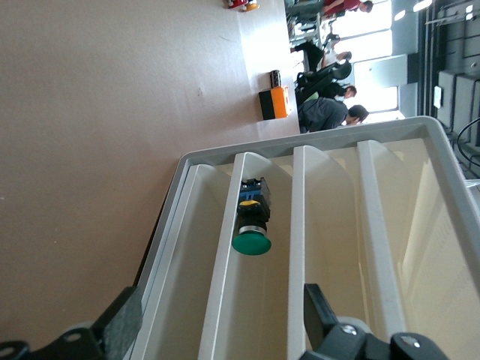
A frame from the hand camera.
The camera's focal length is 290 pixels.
[request] How far is the green-capped button @ [251, 241] from the end of the gripper fingers?
[A] 4.8 inches [B] 3.0 inches
[reply] A
